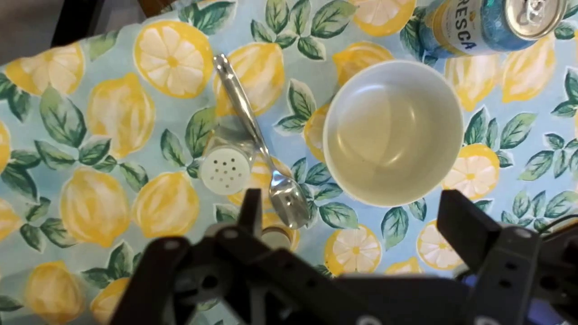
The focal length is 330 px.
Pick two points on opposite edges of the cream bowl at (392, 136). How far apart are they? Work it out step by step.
Physical size ≈ 14.3 cm
Edges: (336, 181), (449, 84)
Size in the image = √((449 − 336)² + (181 − 84)²) = 149 px
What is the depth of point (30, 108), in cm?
32.7
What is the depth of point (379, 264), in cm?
42.7
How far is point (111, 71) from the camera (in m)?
0.329
